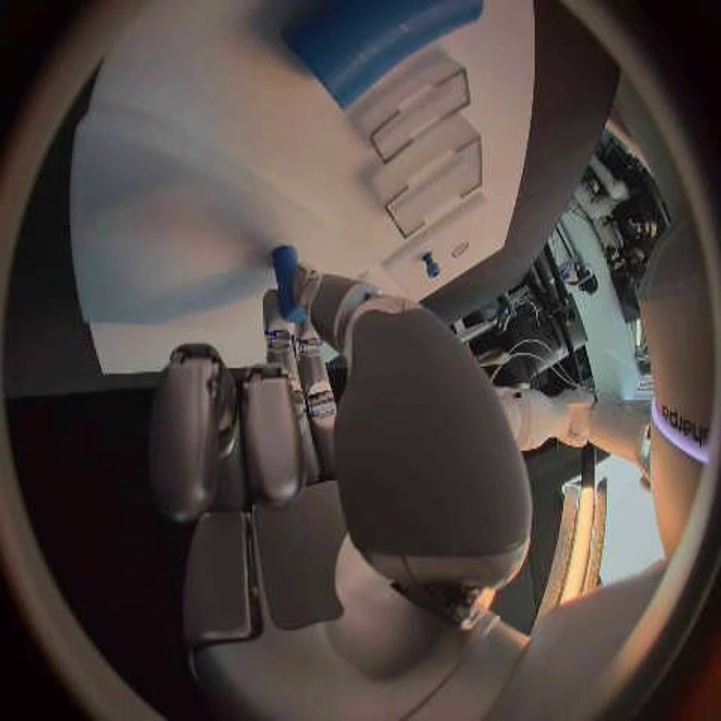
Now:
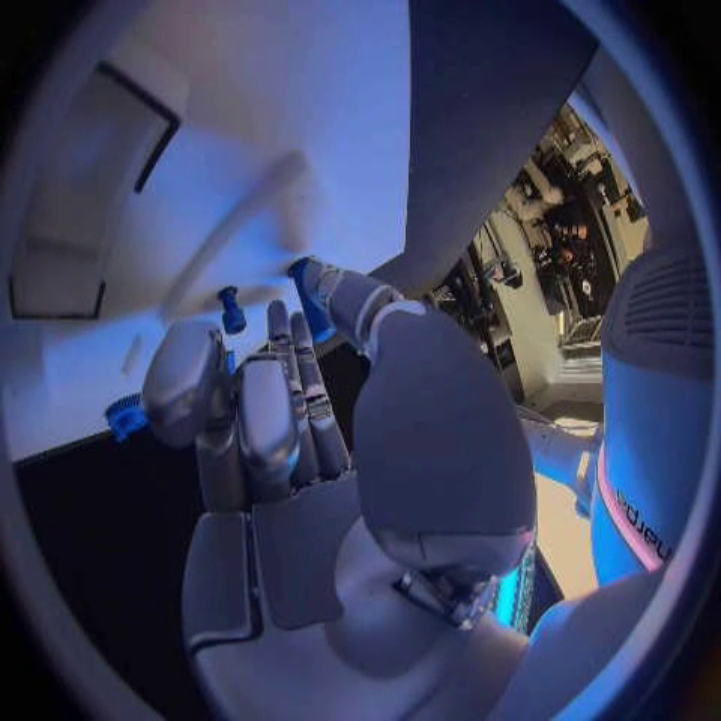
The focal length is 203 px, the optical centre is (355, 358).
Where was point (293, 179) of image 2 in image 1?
[477, 201]
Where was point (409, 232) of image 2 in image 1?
[509, 232]
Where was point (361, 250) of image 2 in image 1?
[484, 243]
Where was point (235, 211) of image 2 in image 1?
[454, 210]
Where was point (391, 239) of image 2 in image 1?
[499, 237]
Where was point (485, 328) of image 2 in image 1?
[561, 320]
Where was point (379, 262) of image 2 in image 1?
[488, 253]
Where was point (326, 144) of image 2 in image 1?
[491, 188]
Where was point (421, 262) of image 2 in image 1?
[511, 257]
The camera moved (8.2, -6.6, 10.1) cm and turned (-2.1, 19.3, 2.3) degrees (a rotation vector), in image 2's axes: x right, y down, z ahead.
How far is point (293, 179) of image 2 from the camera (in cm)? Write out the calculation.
In image 1: (477, 201)
Lens distortion: too large to triangulate
Estimated depth ≈ 7.3 cm
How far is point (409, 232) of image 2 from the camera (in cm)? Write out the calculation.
In image 1: (509, 232)
Lens distortion: too large to triangulate
Estimated depth ≈ 18.3 cm
